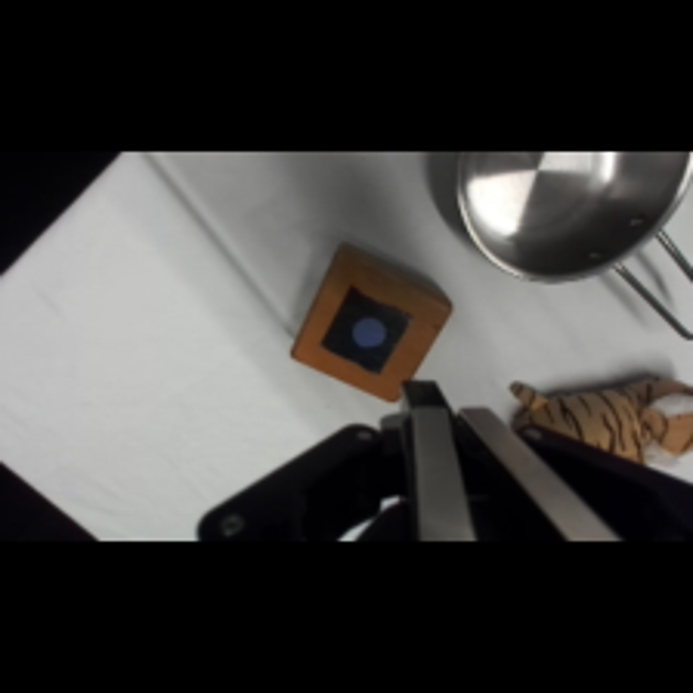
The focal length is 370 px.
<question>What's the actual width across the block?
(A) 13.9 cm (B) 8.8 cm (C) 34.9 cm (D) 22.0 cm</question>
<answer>(B)</answer>
